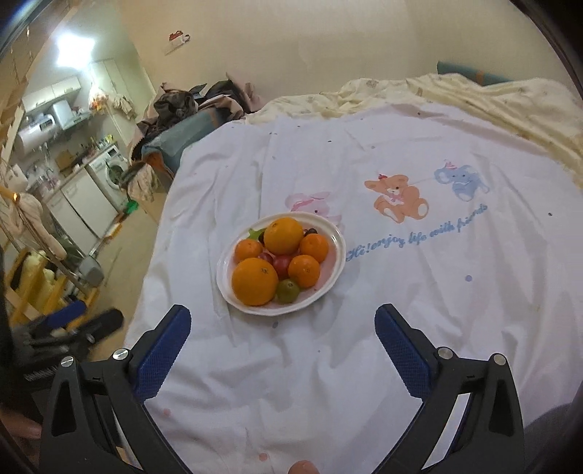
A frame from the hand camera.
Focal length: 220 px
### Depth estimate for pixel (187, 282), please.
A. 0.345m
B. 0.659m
A. 0.345m

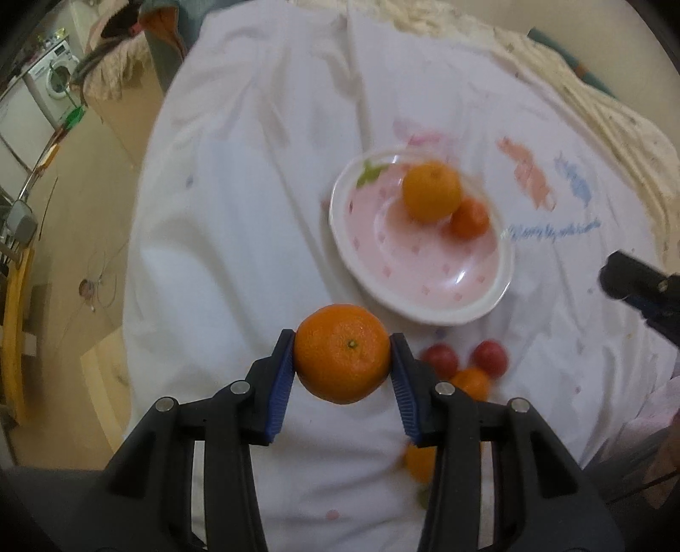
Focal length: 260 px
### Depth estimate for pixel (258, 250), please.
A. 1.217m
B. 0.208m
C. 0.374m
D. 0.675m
B. 0.208m

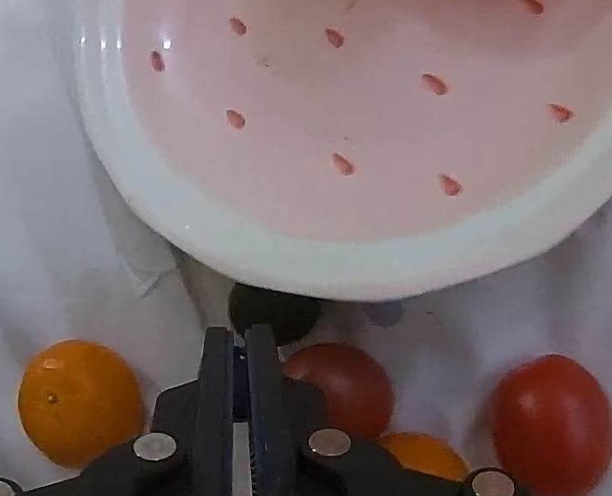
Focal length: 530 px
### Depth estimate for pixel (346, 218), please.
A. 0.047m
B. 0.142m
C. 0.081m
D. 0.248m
B. 0.142m

